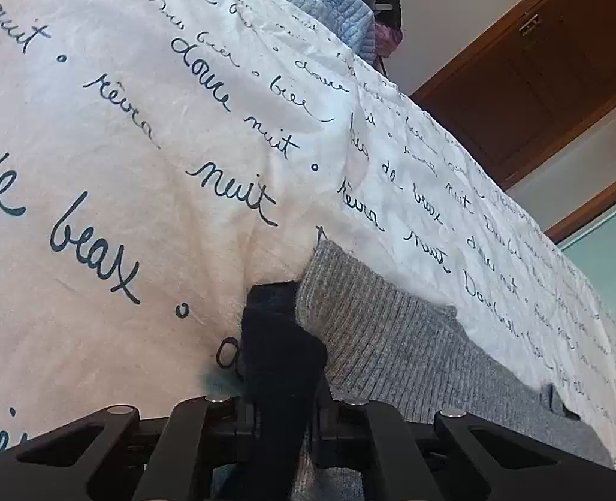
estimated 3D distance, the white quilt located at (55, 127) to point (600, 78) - 2.819m
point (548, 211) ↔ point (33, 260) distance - 2.703m
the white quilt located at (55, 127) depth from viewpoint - 0.140m
